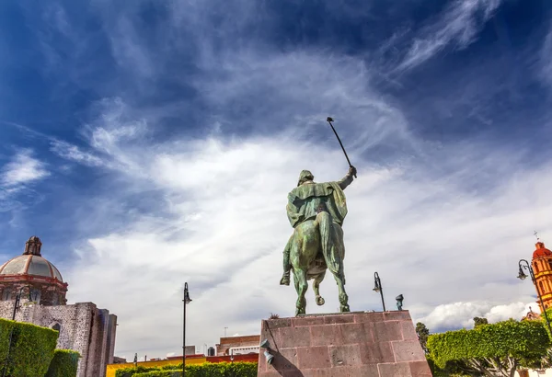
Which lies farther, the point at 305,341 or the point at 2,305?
the point at 2,305

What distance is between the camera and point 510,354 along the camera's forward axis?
16344mm

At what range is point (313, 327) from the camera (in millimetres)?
6133

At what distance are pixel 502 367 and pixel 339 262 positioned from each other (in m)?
14.7

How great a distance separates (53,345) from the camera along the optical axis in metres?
22.5

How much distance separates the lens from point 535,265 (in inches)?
2176

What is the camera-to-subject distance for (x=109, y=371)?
39875mm

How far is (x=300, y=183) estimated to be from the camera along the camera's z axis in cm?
809

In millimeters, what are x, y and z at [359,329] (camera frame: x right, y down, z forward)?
(1225, 2078, 6074)

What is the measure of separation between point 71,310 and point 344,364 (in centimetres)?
4269

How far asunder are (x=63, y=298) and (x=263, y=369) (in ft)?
161

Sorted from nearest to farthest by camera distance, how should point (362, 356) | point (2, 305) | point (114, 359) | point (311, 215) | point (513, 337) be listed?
point (362, 356) → point (311, 215) → point (513, 337) → point (2, 305) → point (114, 359)

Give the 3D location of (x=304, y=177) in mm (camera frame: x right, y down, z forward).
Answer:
(568, -207, 8094)

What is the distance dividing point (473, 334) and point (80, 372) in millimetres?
37333

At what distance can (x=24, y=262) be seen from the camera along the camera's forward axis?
46.2 m

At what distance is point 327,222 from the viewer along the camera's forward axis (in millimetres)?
6895

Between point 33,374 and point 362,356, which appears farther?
point 33,374

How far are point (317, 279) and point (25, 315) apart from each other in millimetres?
43735

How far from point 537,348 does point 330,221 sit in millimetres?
13957

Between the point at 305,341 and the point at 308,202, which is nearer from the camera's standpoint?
the point at 305,341

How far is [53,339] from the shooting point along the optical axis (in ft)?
74.0

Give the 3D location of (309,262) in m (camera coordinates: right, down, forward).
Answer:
(0.58, 1.27, 7.07)

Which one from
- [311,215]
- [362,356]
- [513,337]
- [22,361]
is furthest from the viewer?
[22,361]
